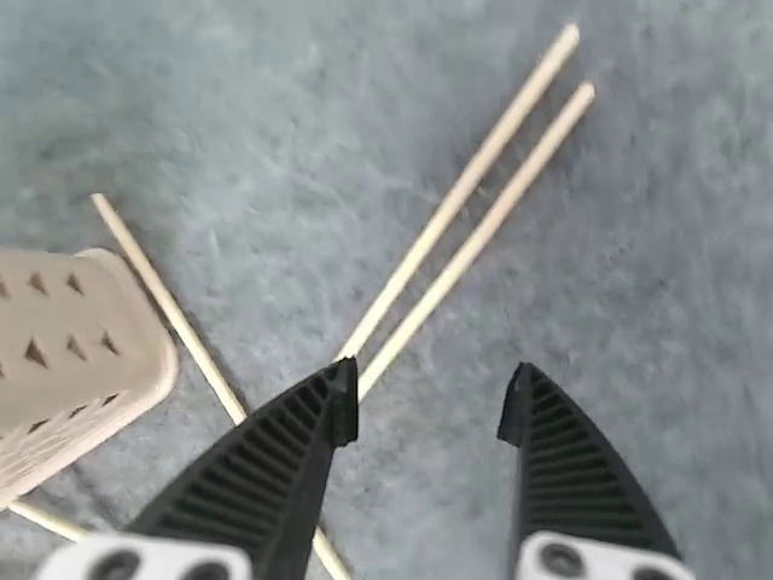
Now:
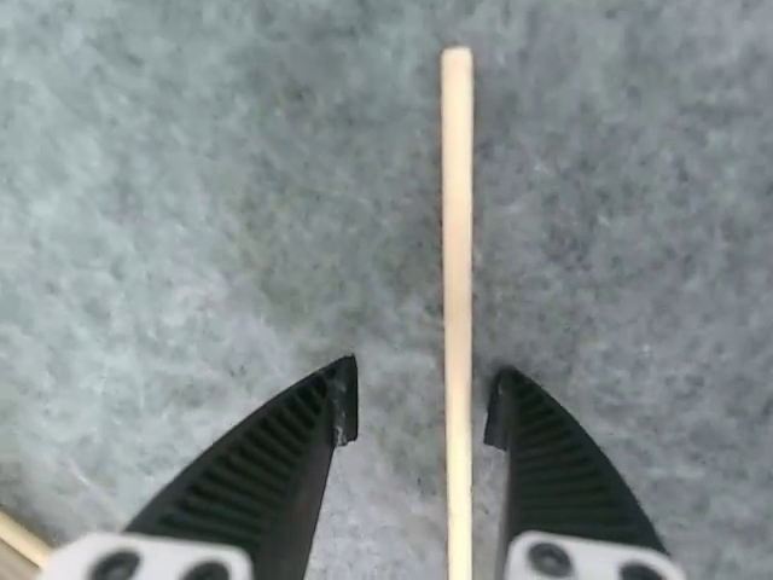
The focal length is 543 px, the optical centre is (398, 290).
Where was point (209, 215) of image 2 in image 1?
[363, 96]
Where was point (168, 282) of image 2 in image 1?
[323, 130]
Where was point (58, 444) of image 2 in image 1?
[206, 220]
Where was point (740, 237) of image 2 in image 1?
[658, 178]
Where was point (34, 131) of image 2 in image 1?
[280, 26]
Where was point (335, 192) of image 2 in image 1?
[440, 100]
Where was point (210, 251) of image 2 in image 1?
[356, 117]
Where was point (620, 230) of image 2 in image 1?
[593, 158]
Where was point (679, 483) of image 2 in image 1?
[593, 327]
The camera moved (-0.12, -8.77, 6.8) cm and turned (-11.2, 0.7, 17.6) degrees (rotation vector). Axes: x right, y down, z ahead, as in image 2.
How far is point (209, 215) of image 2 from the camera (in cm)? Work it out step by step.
Match in image 1: (363, 96)
Lens distortion: small
Corrected for the turn = (363, 96) rotated by (11.2, -0.7, -17.6) degrees = (273, -10)
Shift in y = -10 - 215 = -225 px
Pixels from centre = -10 - 290 = -300 px
Depth = (focal length · move down - pixels from centre · move ahead) / shift = (543 · (-8.77) - (-300) · 6.8) / (-225) = (-4762.11 - (-2040)) / (-225) = -2722.11 / (-225) = 12.1 cm
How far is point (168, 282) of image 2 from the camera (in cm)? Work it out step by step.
Match in image 1: (323, 130)
Lens distortion: small
Corrected for the turn = (323, 130) rotated by (11.2, -0.7, -17.6) degrees = (245, 42)
Shift in y = 42 - 282 = -240 px
Pixels from centre = 42 - 290 = -248 px
Depth = (focal length · move down - pixels from centre · move ahead) / shift = (543 · (-8.77) - (-248) · 6.8) / (-240) = (-4762.11 - (-1686.4)) / (-240) = -3075.71 / (-240) = 12.8 cm
